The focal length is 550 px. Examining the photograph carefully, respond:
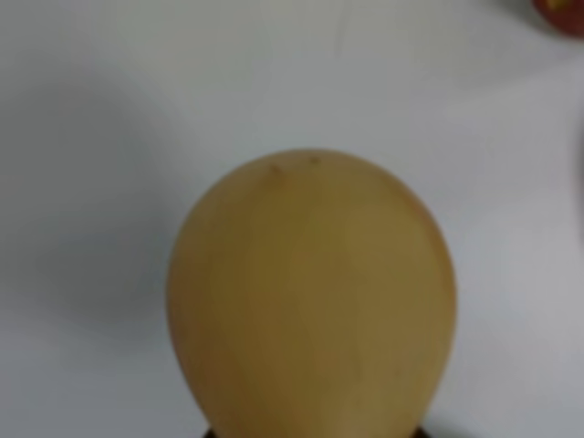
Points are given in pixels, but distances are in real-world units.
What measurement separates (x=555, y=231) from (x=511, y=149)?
0.038 m

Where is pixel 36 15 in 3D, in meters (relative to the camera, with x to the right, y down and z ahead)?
(-0.089, -0.070, 0.196)

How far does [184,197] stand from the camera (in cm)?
21.2

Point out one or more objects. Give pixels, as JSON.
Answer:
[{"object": "fruit", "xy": [310, 301]}]

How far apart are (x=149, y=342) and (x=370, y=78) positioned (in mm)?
131

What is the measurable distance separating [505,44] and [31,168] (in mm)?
183

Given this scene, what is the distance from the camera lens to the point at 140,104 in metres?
0.207

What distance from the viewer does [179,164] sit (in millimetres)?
211

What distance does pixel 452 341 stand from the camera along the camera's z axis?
0.711ft

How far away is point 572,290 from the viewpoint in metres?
0.230

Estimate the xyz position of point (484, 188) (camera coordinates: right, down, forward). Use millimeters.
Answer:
(77, -11, 222)

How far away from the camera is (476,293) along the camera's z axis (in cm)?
22.7

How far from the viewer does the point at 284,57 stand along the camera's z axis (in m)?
0.211

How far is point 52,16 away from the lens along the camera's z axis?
7.78 inches
